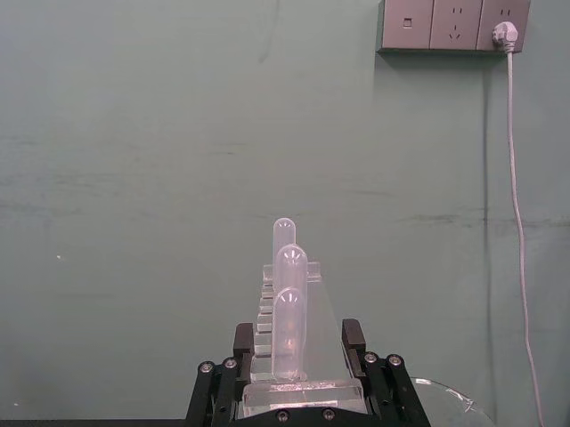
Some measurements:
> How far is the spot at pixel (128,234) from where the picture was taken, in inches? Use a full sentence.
The spot at pixel (128,234) is at a depth of 27.7 inches.
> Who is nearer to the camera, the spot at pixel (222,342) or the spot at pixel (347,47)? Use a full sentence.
Of the two, the spot at pixel (222,342) and the spot at pixel (347,47), the one nearest the camera is the spot at pixel (347,47).
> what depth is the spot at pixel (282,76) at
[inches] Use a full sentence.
The estimated depth of the spot at pixel (282,76) from the camera is 25.5 inches.
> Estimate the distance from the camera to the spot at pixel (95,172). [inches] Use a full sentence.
Along the camera's viewing axis, the spot at pixel (95,172) is 26.6 inches out.
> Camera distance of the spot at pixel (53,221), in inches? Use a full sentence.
Along the camera's viewing axis, the spot at pixel (53,221) is 27.4 inches out.
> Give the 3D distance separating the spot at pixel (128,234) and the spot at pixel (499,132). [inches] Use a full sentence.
Measured in 3D, the distance from the spot at pixel (128,234) to the spot at pixel (499,132) is 30.0 inches.
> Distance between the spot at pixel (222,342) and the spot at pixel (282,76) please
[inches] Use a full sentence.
The vector from the spot at pixel (222,342) to the spot at pixel (282,76) has a length of 22.4 inches.
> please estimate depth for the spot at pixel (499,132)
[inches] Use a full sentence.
The spot at pixel (499,132) lies at roughly 26.8 inches from the camera.
